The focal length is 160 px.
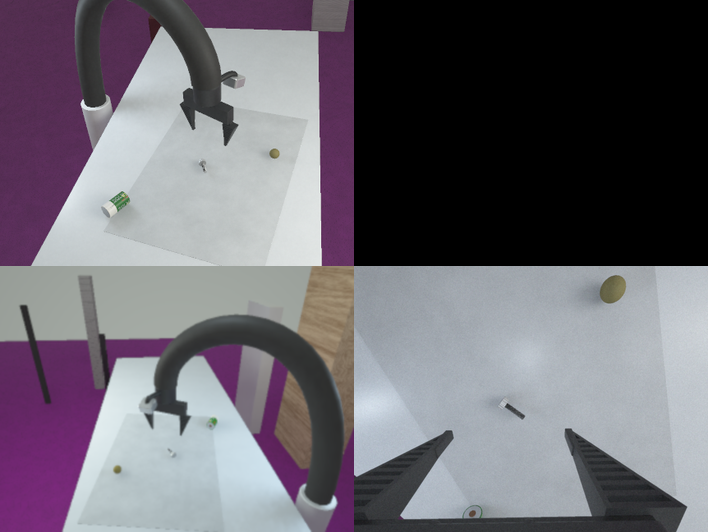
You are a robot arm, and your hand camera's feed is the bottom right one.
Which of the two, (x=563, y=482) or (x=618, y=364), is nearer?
(x=618, y=364)

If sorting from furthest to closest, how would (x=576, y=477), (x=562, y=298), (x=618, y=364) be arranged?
1. (x=576, y=477)
2. (x=618, y=364)
3. (x=562, y=298)

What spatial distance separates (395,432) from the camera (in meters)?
0.25

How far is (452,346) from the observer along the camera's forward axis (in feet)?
0.67

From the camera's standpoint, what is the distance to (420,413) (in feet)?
0.78

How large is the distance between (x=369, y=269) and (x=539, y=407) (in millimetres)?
260

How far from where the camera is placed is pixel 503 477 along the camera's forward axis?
27.4 cm

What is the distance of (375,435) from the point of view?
0.25 meters

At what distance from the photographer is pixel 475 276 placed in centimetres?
18.0

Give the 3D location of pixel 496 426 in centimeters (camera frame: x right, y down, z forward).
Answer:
(-5.2, 4.1, 24.2)

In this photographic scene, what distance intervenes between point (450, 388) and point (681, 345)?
0.31 m

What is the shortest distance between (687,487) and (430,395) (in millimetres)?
452

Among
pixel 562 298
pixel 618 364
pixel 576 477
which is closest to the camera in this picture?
pixel 562 298

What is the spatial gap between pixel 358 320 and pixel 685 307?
1.314ft

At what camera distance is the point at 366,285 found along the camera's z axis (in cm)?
18.4

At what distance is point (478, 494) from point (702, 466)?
38.4 centimetres

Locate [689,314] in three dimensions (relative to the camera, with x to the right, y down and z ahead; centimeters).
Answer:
(19.3, -10.2, 19.2)

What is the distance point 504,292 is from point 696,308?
231mm

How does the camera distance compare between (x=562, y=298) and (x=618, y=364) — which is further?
(x=618, y=364)

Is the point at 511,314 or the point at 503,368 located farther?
the point at 503,368

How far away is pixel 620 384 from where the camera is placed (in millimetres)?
219

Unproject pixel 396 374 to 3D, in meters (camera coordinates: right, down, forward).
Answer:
(-0.186, -0.034, 0.218)

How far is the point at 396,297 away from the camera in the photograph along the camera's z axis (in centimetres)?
18.8
